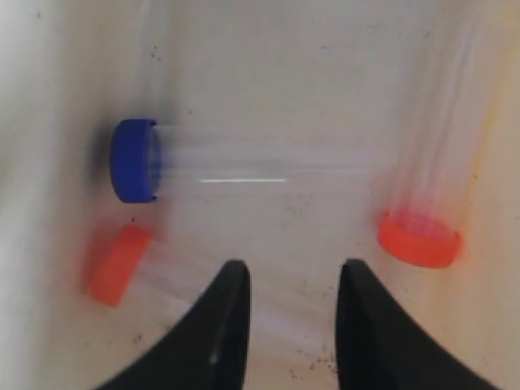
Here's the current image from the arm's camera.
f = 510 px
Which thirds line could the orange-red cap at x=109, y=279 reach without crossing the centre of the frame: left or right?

left

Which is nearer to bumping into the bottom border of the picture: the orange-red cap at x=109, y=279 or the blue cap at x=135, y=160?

the orange-red cap

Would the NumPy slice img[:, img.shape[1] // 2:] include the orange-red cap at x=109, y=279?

no

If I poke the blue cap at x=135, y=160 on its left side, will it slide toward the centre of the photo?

yes

